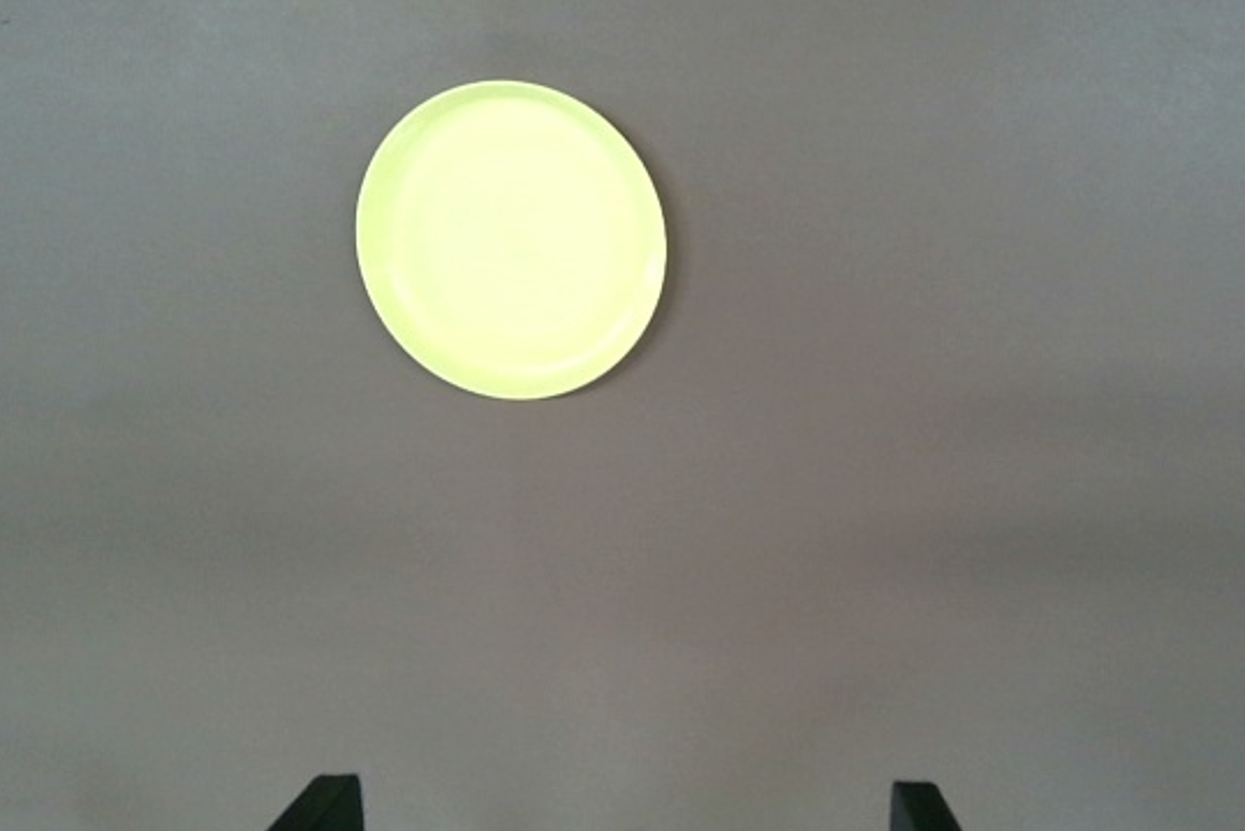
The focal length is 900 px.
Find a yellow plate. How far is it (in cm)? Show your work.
Pixel: (512, 248)
Endpoints: (511, 82), (511, 396)
Span in pixels = 396 − 82 = 314 px
Physical span ≈ 18.6 cm
Distance = focal length × physical span / span in pixels = 900 × 18.6 / 314 = 53.3 cm
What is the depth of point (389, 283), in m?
0.552
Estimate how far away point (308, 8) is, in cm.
50.9
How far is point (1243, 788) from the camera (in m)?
0.665
